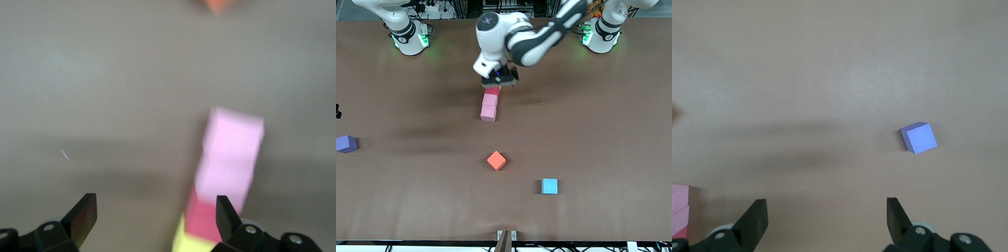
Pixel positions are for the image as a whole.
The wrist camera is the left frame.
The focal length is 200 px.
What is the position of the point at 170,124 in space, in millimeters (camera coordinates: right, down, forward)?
(2, -6, 329)

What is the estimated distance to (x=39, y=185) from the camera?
1.170 feet

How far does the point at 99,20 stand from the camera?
1.066ft

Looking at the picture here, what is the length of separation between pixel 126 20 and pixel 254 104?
24.3 centimetres

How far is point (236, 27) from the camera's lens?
1.015 ft

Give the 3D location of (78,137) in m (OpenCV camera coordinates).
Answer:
(-0.155, 0.016, 0.344)

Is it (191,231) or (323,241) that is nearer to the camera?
(191,231)

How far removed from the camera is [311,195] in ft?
1.053

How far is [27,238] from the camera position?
4.05 inches

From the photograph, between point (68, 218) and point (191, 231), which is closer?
point (68, 218)

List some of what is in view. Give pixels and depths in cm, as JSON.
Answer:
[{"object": "red block", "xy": [202, 221], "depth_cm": 27.8}, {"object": "yellow block", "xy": [183, 242], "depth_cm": 28.7}]

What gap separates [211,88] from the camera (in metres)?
0.320

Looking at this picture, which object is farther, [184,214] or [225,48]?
[184,214]

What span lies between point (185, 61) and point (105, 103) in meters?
0.146

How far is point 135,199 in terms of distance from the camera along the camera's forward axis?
34.5 cm

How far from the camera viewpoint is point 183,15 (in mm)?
314

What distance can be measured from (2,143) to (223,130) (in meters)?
0.376

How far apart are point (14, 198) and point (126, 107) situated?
26.3 centimetres
